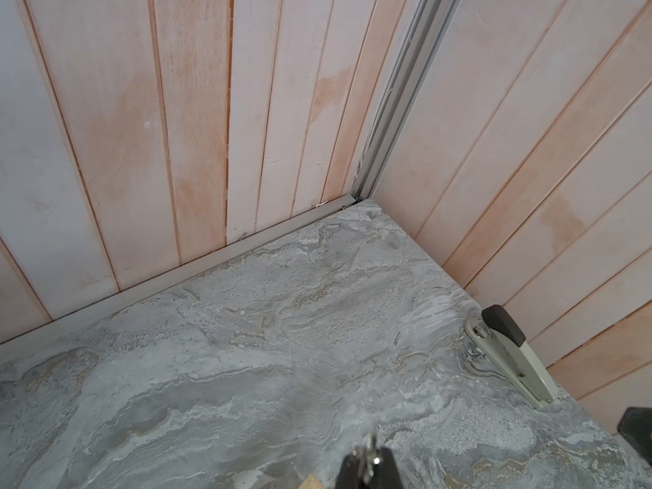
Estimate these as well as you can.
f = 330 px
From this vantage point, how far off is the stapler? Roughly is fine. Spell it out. Four hundred eighty-four millimetres
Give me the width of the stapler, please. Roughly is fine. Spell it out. Fifty-six millimetres
